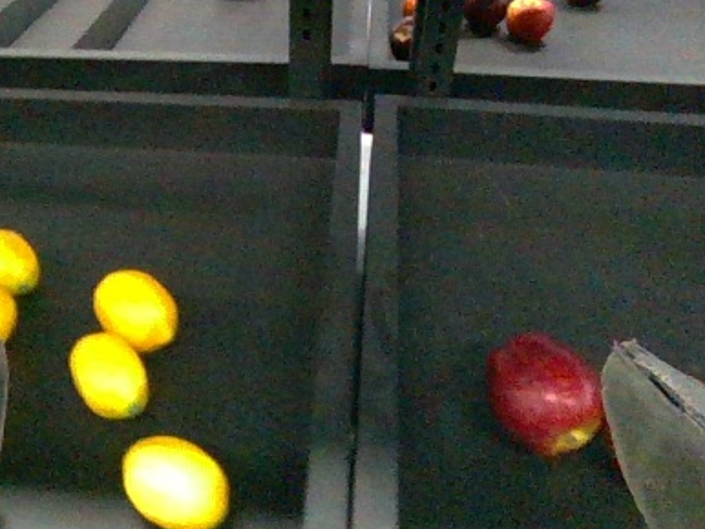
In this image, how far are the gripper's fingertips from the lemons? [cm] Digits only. 43.4
